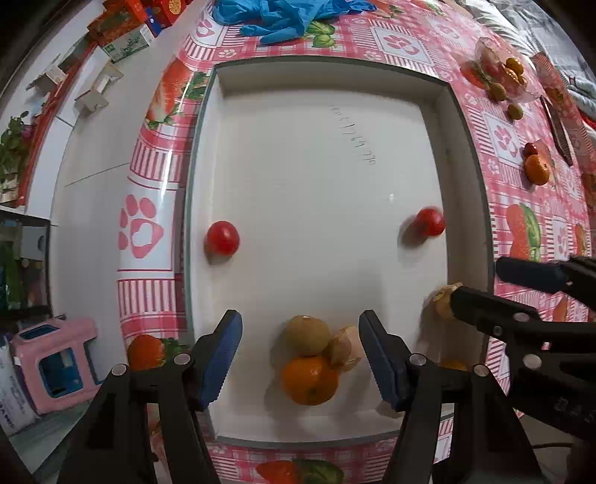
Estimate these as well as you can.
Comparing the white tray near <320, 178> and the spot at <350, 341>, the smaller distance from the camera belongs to the spot at <350, 341>.
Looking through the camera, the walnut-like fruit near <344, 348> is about 5 inches away.
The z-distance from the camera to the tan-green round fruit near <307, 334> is 5 inches.
